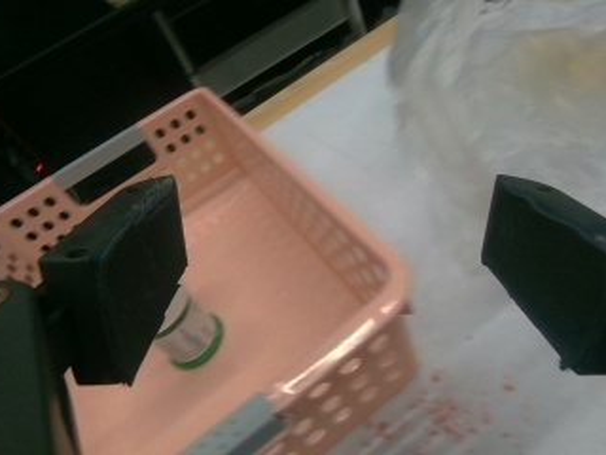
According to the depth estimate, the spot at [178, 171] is 37.5 cm from the camera.
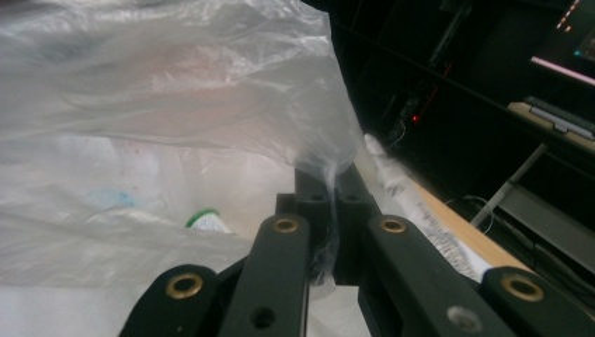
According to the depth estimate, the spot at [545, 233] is 139.9 cm from the camera.
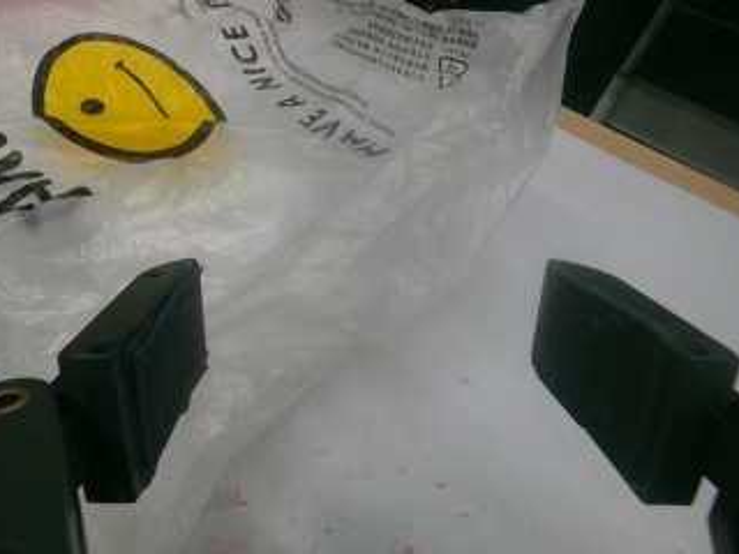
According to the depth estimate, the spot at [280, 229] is 23.5 cm from the camera.
